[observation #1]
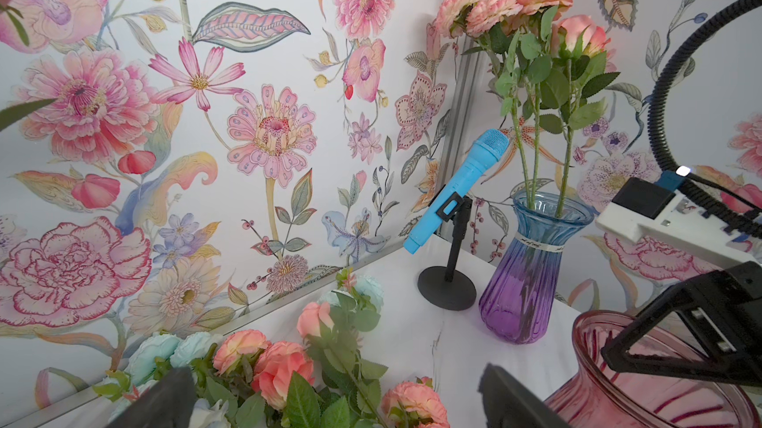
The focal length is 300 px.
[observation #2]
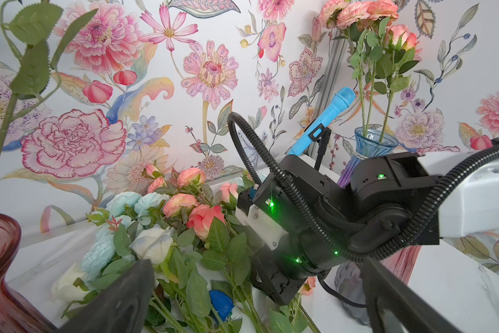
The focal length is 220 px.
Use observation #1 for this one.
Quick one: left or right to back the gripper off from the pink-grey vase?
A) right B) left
B
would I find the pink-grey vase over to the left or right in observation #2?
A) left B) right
A
